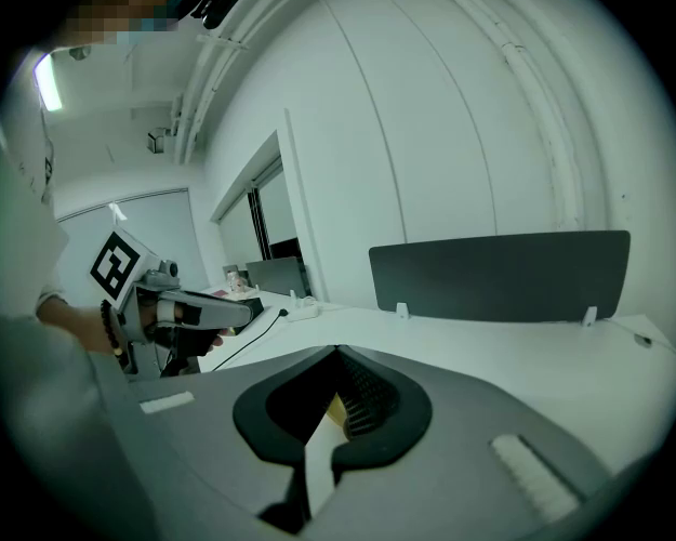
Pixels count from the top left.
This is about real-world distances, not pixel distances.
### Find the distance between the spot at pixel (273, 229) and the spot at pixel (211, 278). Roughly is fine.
My estimate is 171 centimeters.

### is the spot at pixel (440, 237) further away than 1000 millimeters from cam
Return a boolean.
false

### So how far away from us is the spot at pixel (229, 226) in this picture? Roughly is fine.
Around 198 centimeters.

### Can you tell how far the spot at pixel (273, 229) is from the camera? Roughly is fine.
It's about 140 centimeters away.

